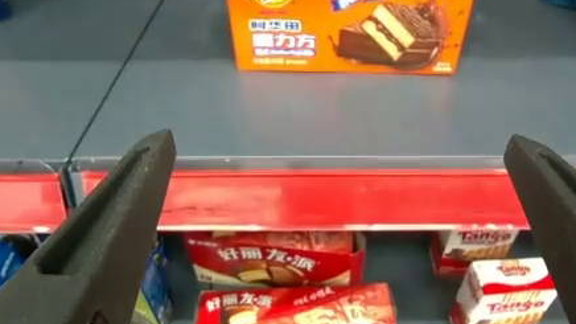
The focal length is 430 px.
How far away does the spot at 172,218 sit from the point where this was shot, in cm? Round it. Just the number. 29
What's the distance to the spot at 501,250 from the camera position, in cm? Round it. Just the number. 63
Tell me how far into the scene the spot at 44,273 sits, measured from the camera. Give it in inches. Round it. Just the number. 3
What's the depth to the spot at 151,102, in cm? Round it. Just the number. 34
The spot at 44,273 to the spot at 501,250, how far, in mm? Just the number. 669
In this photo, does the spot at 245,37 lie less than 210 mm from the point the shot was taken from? nope
